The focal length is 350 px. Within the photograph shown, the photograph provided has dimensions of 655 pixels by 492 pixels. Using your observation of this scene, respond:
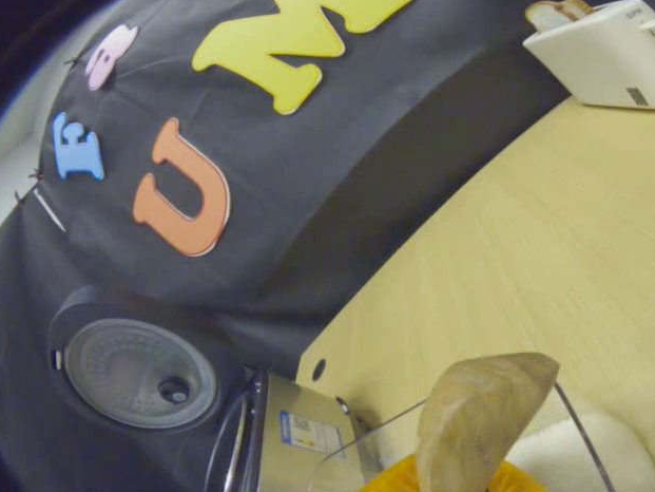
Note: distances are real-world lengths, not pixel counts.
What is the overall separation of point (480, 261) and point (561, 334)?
18.6 centimetres

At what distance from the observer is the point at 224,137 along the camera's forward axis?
0.68 meters

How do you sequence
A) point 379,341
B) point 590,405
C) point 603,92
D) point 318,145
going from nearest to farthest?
point 590,405
point 603,92
point 379,341
point 318,145

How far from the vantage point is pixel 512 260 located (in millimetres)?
353

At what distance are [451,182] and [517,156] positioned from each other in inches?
5.41

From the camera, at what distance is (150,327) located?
13.18 inches

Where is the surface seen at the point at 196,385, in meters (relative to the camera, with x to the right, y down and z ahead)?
(-0.179, 0.178, 0.385)

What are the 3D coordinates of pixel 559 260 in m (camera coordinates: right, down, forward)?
(0.224, 0.006, 0.287)

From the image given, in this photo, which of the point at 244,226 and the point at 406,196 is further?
the point at 244,226

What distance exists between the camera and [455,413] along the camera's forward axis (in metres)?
0.07

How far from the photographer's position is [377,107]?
56.1cm

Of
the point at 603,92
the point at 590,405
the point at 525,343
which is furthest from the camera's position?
the point at 603,92

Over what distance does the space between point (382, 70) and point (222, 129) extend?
33.8cm

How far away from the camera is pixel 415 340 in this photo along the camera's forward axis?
42.1cm

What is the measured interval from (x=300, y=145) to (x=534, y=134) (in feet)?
1.37

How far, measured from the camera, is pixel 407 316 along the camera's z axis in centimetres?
48.1

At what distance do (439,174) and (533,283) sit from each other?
36.7 centimetres

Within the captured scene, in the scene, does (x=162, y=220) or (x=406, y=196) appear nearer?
(x=406, y=196)

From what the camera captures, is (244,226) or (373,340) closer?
(373,340)

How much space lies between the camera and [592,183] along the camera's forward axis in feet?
1.02

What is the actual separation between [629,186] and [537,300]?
178 mm

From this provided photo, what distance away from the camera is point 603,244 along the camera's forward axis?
0.811 feet

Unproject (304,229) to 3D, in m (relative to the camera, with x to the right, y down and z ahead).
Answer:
(-0.050, -0.041, 0.740)
